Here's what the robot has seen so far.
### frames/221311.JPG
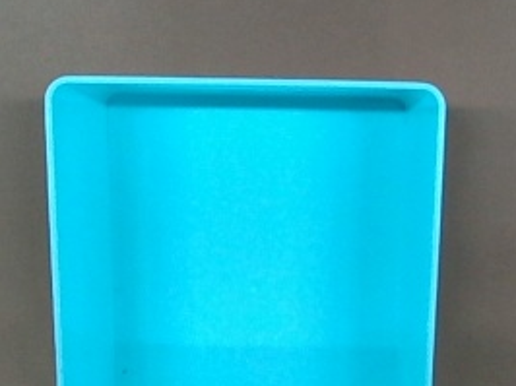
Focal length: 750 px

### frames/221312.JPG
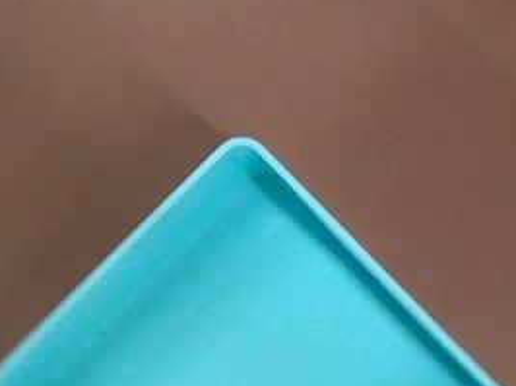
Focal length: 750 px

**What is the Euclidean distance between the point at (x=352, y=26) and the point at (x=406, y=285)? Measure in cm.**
16.4

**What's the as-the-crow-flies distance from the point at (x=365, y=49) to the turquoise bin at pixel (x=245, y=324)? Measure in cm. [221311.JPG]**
22.5

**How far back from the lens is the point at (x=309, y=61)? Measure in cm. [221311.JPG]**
54.8

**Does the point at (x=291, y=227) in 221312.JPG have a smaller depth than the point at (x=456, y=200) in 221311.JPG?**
Yes

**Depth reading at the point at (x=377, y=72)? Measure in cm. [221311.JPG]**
54.5

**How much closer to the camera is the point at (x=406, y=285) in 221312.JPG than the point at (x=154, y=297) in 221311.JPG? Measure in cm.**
11.7

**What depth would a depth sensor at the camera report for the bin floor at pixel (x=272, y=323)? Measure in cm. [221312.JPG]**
46.1

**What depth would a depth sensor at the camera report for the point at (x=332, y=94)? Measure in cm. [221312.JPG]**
46.5

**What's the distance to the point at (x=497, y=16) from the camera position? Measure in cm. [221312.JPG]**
45.4

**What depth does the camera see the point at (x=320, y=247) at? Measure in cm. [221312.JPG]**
45.7

